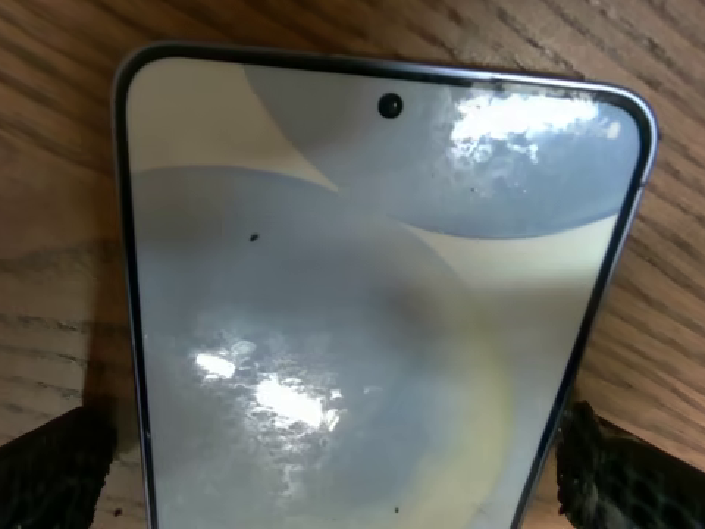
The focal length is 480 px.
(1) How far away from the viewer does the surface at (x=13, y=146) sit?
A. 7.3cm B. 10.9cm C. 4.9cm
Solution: A. 7.3cm
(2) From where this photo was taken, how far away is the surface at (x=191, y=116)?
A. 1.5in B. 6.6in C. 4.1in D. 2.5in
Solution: D. 2.5in
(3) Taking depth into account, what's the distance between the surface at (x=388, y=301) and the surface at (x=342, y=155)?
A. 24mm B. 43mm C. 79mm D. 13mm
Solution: A. 24mm
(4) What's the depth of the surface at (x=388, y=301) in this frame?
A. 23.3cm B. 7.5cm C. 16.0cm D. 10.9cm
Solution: B. 7.5cm
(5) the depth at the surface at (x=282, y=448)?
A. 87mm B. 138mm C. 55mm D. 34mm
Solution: A. 87mm
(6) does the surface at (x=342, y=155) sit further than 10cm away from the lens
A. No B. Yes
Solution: A. No
